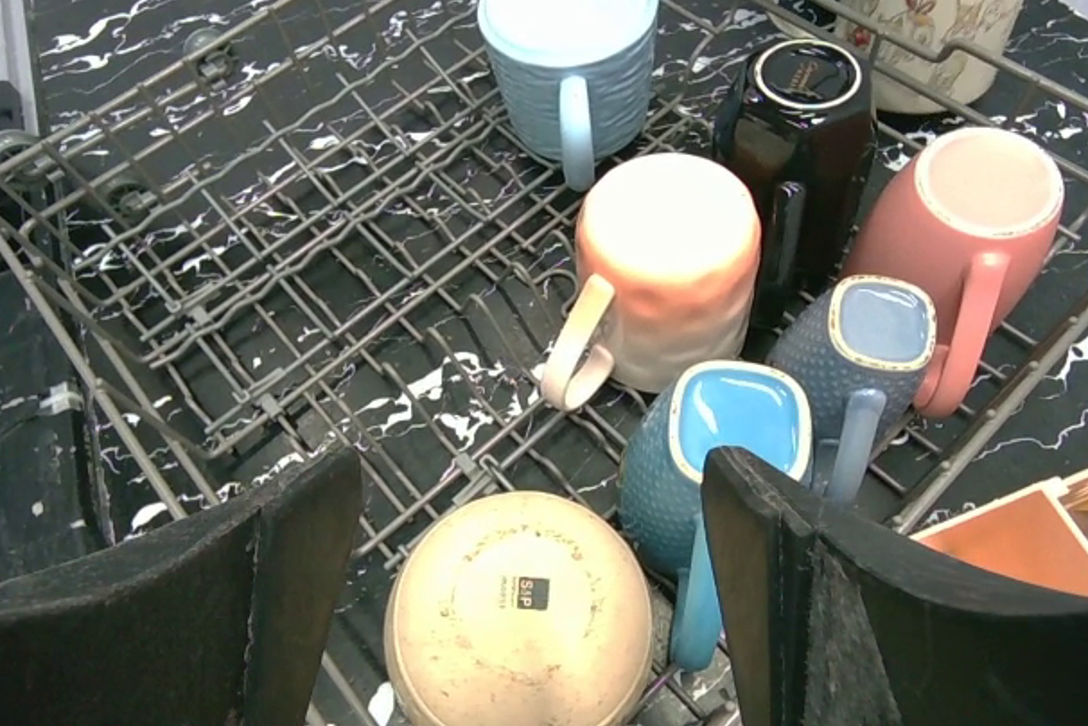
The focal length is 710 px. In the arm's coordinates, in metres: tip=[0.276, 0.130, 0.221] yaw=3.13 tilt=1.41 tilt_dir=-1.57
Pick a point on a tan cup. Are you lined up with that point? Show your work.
Tan cup: pixel (519, 615)
Spot straight below the gripper: (568, 582)
Error right in the image ≈ -0.016 m
Error up in the image ≈ -0.010 m
Image right, in the arm's axes = (cos(yaw), sin(yaw)) = (cos(3.13), sin(3.13)) = (-1.000, 0.012)
Image up, in the arm's axes = (-sin(yaw), cos(yaw)) = (-0.012, -1.000)
Move = error right × image right + error up × image up = -0.016 × (-1.000, 0.012) + (-0.010) × (-0.012, -1.000) = (0.016, 0.010) m
Goal = tip + move = (0.276, 0.130) + (0.016, 0.010) = (0.292, 0.140) m
Length of the move = √(0.016² + 0.010²) = 0.019 m
Lined up (within 0.02 m)? 0.019 < 0.02, so yes
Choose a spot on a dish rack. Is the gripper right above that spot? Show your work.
Dish rack: pixel (300, 245)
Spot straight below the gripper: (568, 582)
Error right in the image ≈ -0.177 m
Error up in the image ≈ 0.246 m
Image right, in the arm's axes = (cos(yaw), sin(yaw)) = (cos(3.13), sin(3.13)) = (-1.000, 0.012)
Image up, in the arm's axes = (-sin(yaw), cos(yaw)) = (-0.012, -1.000)
Move = error right × image right + error up × image up = -0.177 × (-1.000, 0.012) + 0.246 × (-0.012, -1.000) = (0.174, -0.248) m
Goal = tip + move = (0.276, 0.130) + (0.174, -0.248) = (0.450, -0.118) m
Length of the move = √(0.174² + (-0.248)²) = 0.303 m
Lined up (within 0.02 m)? 0.303 ≥ 0.02, so no
